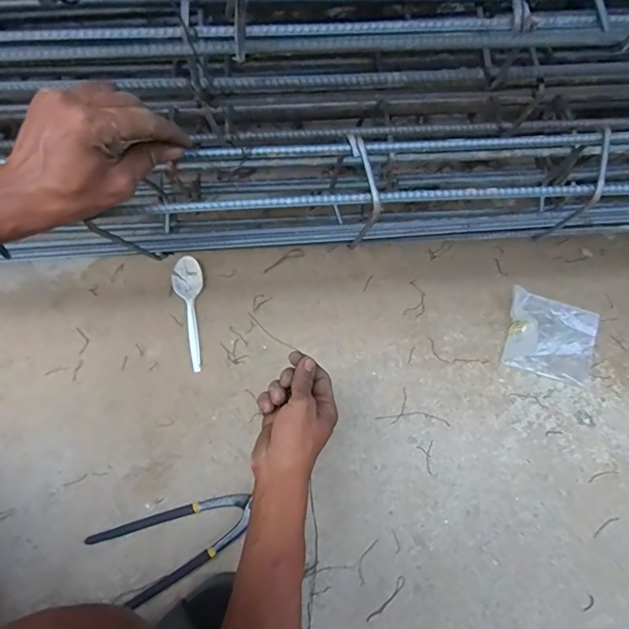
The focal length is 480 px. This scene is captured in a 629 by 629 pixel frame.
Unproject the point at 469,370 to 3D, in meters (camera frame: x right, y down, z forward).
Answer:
(0.199, 0.072, 0.611)

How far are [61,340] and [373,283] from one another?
419 mm

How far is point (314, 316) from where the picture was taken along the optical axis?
2.089 feet

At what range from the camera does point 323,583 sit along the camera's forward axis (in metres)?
0.518

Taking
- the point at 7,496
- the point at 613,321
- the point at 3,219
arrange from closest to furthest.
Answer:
the point at 3,219
the point at 7,496
the point at 613,321

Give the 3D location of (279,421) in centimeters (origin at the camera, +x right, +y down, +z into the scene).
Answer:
(-3.3, 10.2, 45.3)

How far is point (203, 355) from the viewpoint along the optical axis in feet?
2.012

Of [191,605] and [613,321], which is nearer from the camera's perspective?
[191,605]

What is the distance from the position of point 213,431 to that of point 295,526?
20.4cm

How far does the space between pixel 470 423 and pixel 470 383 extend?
51mm

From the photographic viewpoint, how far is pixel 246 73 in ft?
1.307

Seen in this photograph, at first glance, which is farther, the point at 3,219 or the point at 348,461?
the point at 348,461

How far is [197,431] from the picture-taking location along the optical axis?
0.580 meters

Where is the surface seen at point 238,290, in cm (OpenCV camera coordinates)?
(-10.3, -3.2, 65.0)

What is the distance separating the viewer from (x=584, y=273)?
0.667 m

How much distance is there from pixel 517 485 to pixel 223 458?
0.348 metres

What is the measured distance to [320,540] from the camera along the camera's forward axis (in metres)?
0.533

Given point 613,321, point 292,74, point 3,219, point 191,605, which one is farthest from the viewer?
point 613,321

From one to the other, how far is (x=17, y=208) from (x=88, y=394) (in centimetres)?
33.2

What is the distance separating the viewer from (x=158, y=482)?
0.557m

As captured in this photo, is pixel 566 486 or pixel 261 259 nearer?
pixel 566 486

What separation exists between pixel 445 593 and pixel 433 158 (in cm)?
46.8

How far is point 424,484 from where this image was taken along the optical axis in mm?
561
